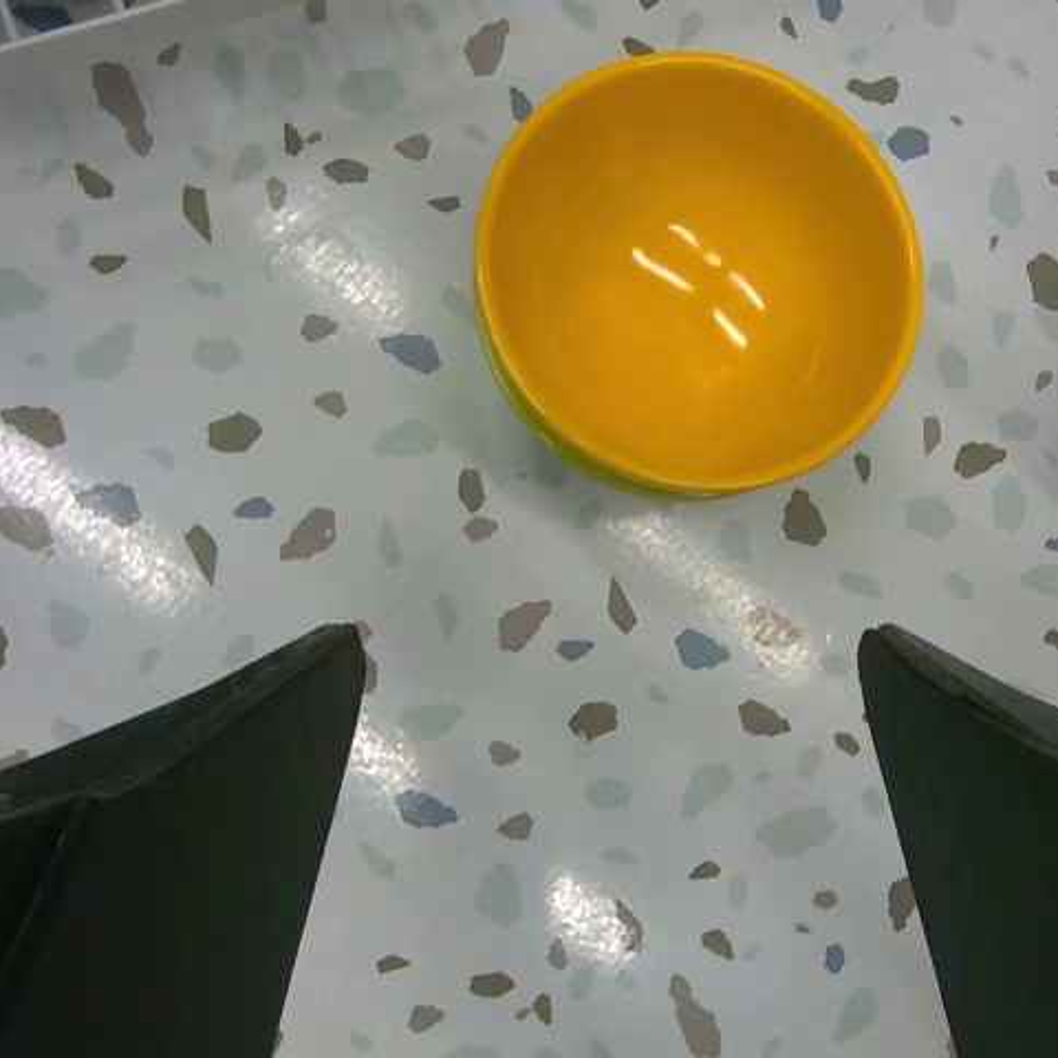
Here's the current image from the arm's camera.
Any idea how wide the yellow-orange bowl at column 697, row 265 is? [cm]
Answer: 11.0
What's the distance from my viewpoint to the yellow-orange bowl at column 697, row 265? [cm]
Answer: 25.5
